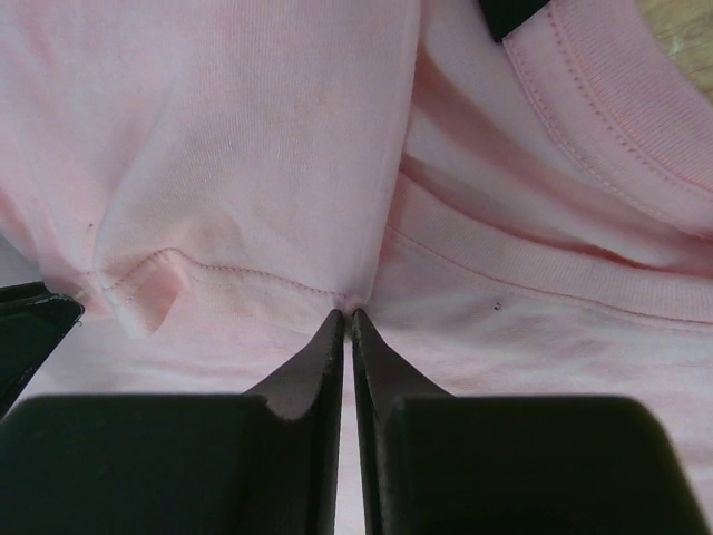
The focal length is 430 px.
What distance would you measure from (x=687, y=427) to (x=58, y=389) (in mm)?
309

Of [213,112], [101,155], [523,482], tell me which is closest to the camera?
[523,482]

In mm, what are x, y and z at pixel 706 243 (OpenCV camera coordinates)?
(82, -5, 98)

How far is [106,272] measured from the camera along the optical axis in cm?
15.3

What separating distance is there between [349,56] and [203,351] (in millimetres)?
146

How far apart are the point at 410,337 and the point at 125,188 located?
10.2 cm

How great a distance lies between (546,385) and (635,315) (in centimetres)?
3.7

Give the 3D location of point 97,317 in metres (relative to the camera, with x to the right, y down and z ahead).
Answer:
(-0.116, 0.024, 0.196)

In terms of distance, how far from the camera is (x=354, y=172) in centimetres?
11.2

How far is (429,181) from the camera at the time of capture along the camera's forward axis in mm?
112

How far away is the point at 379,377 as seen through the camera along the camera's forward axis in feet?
0.296

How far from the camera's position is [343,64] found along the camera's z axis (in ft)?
0.309

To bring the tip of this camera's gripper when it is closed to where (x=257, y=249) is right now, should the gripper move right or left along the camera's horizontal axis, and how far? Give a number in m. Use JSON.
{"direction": "left", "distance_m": 0.029}

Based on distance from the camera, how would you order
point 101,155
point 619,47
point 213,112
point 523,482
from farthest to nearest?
point 101,155
point 213,112
point 619,47
point 523,482

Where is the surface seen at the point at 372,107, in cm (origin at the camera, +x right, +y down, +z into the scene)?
(0.5, -3.6, 9.9)

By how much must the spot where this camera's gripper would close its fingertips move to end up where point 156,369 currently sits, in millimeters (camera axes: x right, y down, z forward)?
(-97, 32, 67)

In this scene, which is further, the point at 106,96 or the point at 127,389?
the point at 127,389

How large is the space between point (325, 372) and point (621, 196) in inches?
3.05

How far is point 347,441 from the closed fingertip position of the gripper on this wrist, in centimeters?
7.5

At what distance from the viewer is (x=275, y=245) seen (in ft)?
0.449

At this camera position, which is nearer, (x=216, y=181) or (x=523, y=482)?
(x=523, y=482)

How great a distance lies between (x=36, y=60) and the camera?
120 millimetres

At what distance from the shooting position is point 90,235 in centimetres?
16.1

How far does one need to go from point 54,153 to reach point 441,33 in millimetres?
128

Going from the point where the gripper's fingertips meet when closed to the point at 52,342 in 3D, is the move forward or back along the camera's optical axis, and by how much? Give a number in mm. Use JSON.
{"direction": "forward", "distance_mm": 20}

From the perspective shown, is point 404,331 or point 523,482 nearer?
point 523,482

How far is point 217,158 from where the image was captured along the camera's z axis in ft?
0.389
